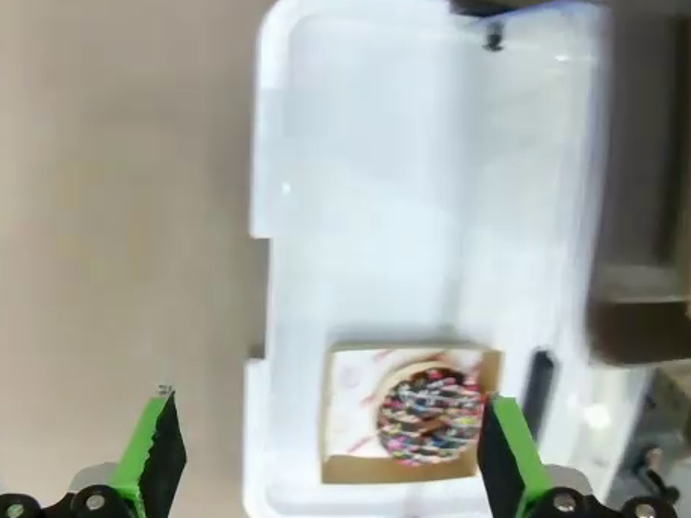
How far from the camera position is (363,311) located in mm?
423

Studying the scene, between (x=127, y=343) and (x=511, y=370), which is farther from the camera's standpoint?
(x=511, y=370)

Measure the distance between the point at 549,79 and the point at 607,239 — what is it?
0.209 metres

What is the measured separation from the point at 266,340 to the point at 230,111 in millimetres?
171

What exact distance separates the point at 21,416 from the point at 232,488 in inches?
8.10

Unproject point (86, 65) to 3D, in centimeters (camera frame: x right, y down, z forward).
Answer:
(-18.5, -14.2, 34.8)

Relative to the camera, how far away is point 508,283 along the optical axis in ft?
1.421

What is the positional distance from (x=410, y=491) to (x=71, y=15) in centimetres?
48.5

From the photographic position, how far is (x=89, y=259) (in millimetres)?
389

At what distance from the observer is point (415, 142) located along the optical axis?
1.282 feet

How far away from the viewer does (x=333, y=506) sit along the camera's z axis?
0.465m

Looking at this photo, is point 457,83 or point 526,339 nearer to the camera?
point 457,83

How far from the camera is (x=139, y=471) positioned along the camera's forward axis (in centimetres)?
10.2

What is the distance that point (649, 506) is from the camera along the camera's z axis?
0.287 feet

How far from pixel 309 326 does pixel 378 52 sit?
21.2cm

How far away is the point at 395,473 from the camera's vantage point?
0.447 m

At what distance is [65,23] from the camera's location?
0.336 metres

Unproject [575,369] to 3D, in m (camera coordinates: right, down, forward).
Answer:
(0.210, 0.098, 0.460)

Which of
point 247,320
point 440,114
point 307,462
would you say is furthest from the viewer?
point 307,462

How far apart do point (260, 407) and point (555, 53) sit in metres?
0.358

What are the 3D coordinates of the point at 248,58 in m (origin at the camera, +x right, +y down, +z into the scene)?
(-0.066, -0.142, 0.364)

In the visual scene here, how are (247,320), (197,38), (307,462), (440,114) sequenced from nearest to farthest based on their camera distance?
(197,38), (440,114), (247,320), (307,462)

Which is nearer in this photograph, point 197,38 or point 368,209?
point 197,38
